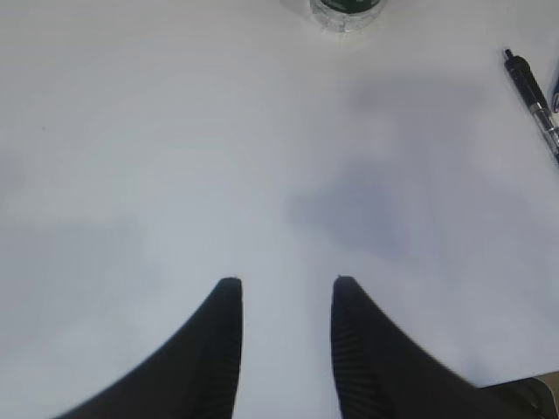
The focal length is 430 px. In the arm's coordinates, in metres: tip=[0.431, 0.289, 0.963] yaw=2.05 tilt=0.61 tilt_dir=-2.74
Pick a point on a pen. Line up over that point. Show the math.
Pen: at (517, 65)
Going straight down, the gripper lands at: (268, 303)
Offset right in the picture ≈ 0.197 m
Offset up in the picture ≈ 0.190 m
Picture right, in the arm's axes = (cos(yaw), sin(yaw)) = (cos(2.05), sin(2.05)) = (-0.461, 0.887)
Picture up, in the arm's axes = (-sin(yaw), cos(yaw)) = (-0.887, -0.461)
Move = offset right × picture right + offset up × picture up = 0.197 × (-0.461, 0.887) + 0.190 × (-0.887, -0.461) = (-0.259, 0.087) m
New position = tip + move = (0.431, 0.289) + (-0.259, 0.087) = (0.172, 0.376) m
Distance to move = √((-0.259)² + 0.087²) = 0.273 m
Lined up to begin with (within 0.02 m)? 0.273 ≥ 0.02, so no
